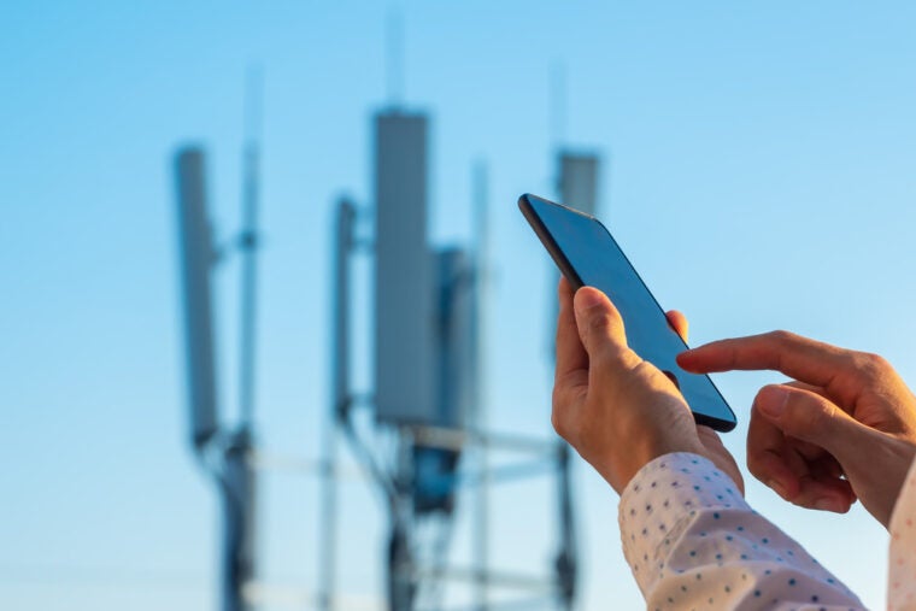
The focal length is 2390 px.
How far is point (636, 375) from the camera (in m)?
0.957
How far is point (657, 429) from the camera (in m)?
0.928
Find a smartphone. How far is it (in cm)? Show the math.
Pixel: (628, 298)
Endpoints: (529, 194), (732, 428)
Span in the image = sqrt((732 - 529)^2 + (428 - 194)^2) = 310 px
Real span ≈ 14.5 cm
Depth = focal length * real span / span in the image = 2390 * 14.5 / 310 = 111.8 cm
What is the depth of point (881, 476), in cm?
108.8
